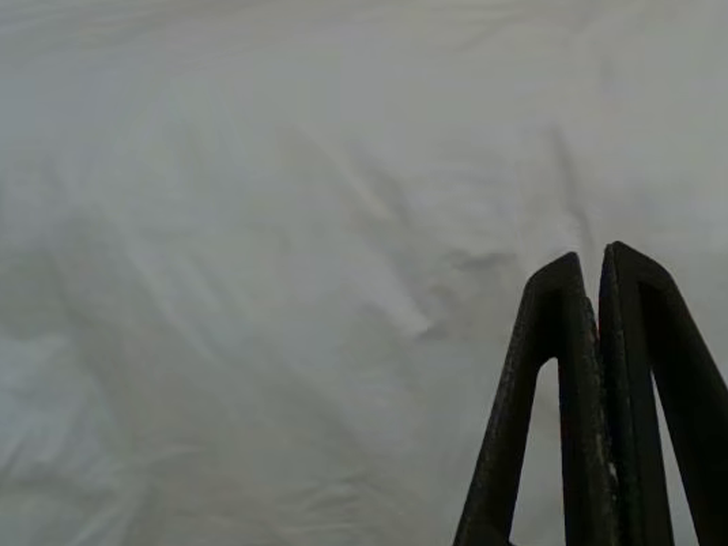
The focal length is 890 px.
range to the spot at pixel (x=25, y=362) (cm)	59
d(the spot at pixel (x=293, y=380), the spot at pixel (x=25, y=362)) (cm)	18
the spot at pixel (x=689, y=36) distance from viewpoint (cm)	51
the spot at pixel (x=257, y=200) → the spot at pixel (x=430, y=439) length (cm)	17
the spot at pixel (x=430, y=439) distance from viewpoint (cm)	50
camera depth of the spot at pixel (x=293, y=380) (cm)	51
